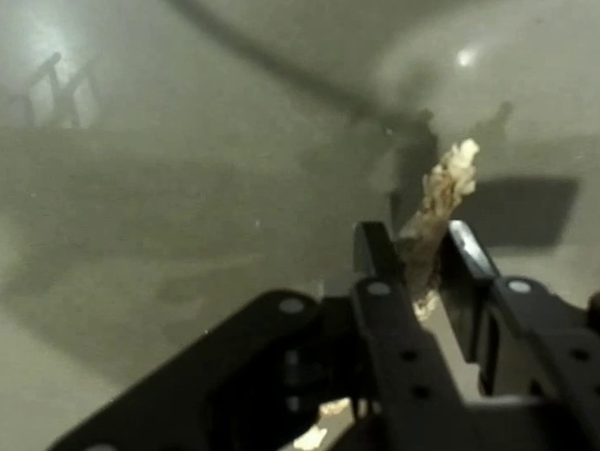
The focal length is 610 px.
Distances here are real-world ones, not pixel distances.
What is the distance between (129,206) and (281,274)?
0.06 metres

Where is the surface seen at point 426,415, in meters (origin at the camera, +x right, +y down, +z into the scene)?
(0.017, 0.026, 0.085)

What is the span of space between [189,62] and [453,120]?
0.248 ft

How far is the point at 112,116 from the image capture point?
7.00 inches

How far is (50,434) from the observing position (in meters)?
0.27

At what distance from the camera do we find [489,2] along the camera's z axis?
0.15 metres

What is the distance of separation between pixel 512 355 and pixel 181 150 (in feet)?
0.36

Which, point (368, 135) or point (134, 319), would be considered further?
point (134, 319)

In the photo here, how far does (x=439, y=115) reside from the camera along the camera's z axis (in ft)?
0.57

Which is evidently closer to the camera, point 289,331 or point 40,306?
point 289,331

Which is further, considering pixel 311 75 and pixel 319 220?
pixel 319 220

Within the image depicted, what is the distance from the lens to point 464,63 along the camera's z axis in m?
0.16

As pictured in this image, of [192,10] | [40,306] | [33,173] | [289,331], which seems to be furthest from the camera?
[40,306]

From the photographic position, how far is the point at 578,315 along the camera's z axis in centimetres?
12.5

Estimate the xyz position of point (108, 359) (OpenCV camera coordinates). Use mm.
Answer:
(-74, 51, 239)

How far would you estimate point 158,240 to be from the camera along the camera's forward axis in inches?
8.02

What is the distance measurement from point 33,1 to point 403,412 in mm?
139

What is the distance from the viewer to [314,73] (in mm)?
167

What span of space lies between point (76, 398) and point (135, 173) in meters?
0.12

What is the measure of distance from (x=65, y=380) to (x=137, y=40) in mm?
147

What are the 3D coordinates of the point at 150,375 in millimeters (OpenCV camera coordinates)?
(-24, 24, 101)

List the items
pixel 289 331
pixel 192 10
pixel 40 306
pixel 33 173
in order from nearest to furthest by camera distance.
1. pixel 289 331
2. pixel 192 10
3. pixel 33 173
4. pixel 40 306

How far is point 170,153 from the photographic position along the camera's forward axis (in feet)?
0.60
